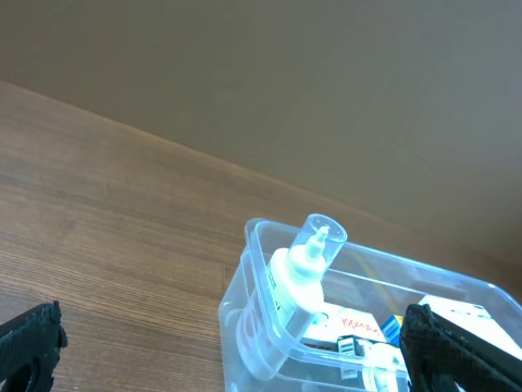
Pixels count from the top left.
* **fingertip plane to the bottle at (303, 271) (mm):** 123
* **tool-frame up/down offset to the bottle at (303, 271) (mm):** 79 down
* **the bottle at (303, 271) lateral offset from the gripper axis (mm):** 49 right
